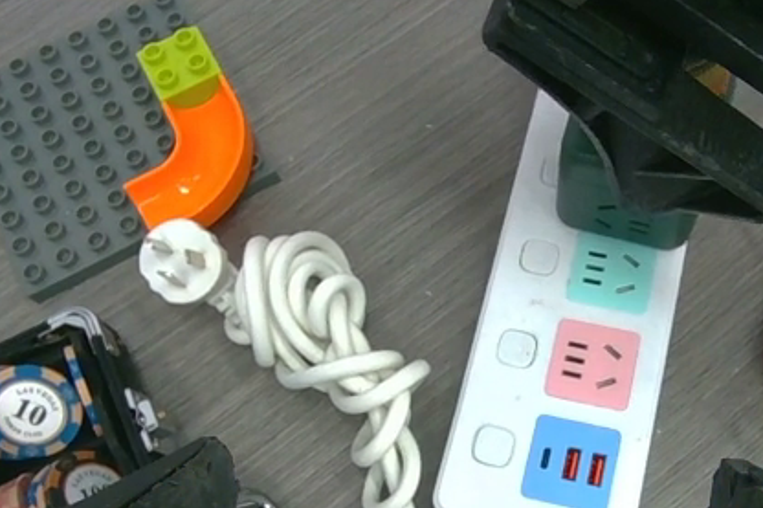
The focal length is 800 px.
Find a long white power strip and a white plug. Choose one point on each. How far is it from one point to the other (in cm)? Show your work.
Long white power strip: at (540, 477), depth ≈ 30.9 cm
White plug: at (184, 263), depth ≈ 32.2 cm
Gap in the image plane ≈ 16.7 cm
Depth gap = 32.2 − 30.9 = 1.3 cm
Distance = √(gap in the image plane² + depth gap²) = √(16.7² + 1.3²) = 16.8 cm
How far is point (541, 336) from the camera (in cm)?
32.6
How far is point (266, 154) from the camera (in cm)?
38.9
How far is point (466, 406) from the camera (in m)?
0.319
